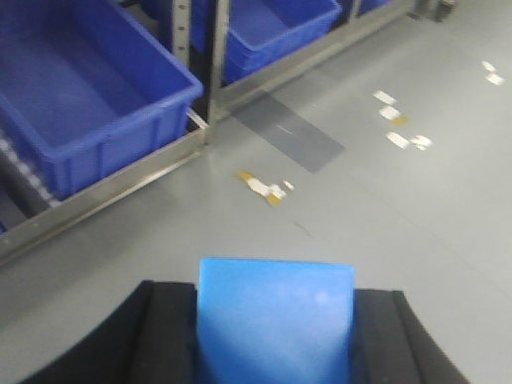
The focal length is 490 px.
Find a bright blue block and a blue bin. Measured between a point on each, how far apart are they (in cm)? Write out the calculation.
Bright blue block: pixel (275, 318), depth ≈ 10.2 cm
Blue bin: pixel (85, 93), depth ≈ 203.4 cm
Gap in the image plane ≈ 87.6 cm
Depth gap = 203.4 - 10.2 = 193.2 cm
Total distance = sqrt(gap in the image plane^2 + depth gap^2) = sqrt(87.6^2 + 193.2^2) = 212.1 cm
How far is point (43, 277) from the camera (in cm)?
104.0
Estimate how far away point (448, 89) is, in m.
1.69
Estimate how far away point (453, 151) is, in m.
1.36
